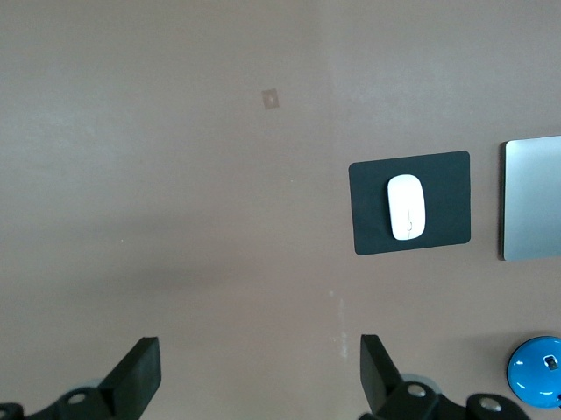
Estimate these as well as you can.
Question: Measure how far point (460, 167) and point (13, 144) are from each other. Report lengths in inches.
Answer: 29.1 inches

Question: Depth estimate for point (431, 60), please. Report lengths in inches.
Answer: 21.1 inches

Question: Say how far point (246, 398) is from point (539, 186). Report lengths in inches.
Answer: 25.8 inches

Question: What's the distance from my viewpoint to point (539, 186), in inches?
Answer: 22.8 inches

